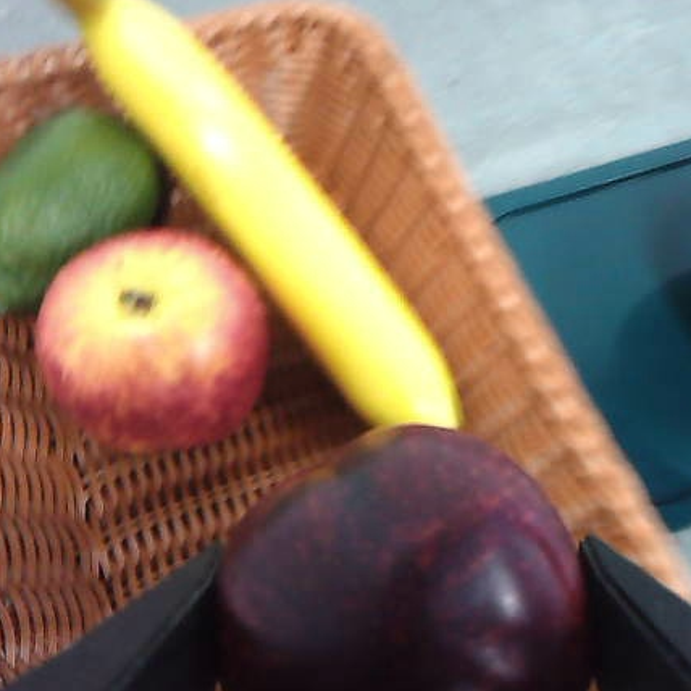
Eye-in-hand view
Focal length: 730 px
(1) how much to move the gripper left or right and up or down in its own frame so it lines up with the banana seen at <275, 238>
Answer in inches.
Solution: Left 1.9 inches and up 1.2 inches.
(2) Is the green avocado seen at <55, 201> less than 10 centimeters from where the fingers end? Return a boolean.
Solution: False
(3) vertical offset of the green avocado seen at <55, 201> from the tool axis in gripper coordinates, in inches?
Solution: Up 1.7 inches.
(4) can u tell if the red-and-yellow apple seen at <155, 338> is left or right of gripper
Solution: Left.
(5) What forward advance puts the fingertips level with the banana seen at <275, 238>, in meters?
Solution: 0.155 meters.
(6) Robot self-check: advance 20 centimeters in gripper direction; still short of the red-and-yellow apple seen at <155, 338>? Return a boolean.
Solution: False
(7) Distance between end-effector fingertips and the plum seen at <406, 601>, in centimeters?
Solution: 3.2 centimeters.
